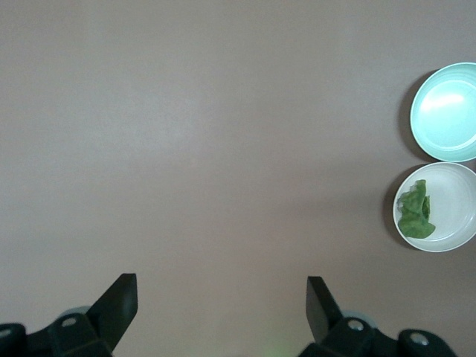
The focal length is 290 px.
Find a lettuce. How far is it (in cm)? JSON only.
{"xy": [416, 210], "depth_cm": 59.7}
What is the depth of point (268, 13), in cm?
58.8
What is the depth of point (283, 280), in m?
0.67
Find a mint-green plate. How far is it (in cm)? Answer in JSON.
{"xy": [450, 111], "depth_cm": 60.1}
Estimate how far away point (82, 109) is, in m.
0.63
